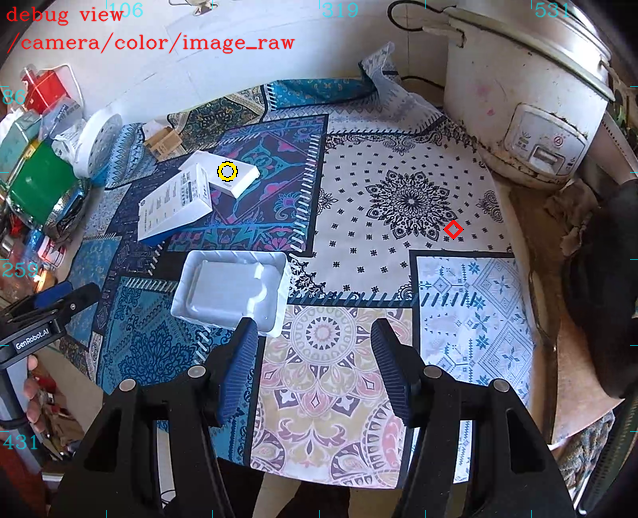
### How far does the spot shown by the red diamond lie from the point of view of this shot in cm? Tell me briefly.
Looks like 22.6 cm.

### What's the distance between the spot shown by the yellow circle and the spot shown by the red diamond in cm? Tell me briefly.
approx 29.0 cm

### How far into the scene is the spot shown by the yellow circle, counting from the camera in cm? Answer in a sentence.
I'd estimate 30.6 cm.

